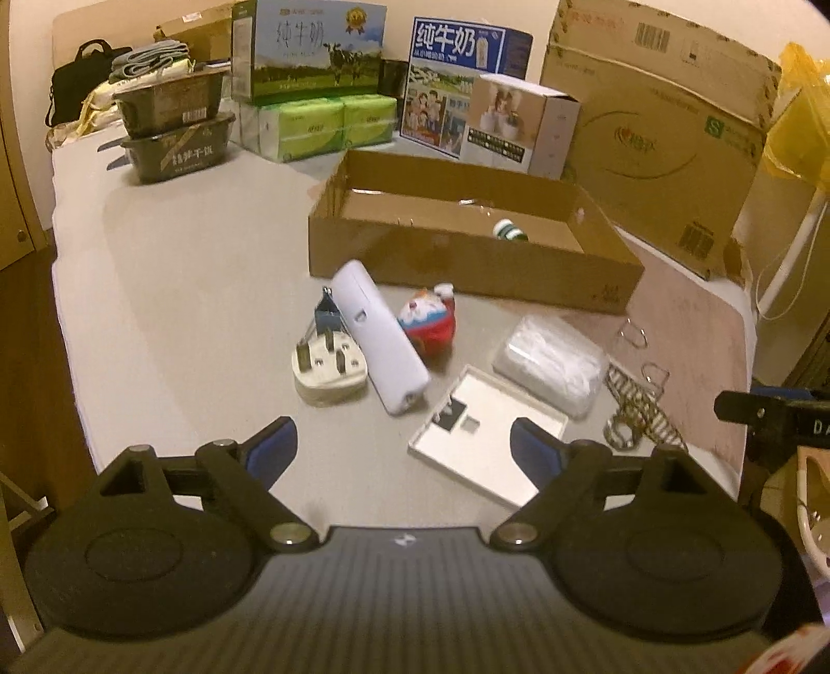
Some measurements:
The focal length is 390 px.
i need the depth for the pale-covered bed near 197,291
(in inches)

about 12.9 in

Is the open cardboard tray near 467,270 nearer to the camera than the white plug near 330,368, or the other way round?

the white plug

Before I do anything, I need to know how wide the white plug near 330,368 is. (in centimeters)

about 5.2 cm

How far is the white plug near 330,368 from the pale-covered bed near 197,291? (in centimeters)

about 17.3 cm

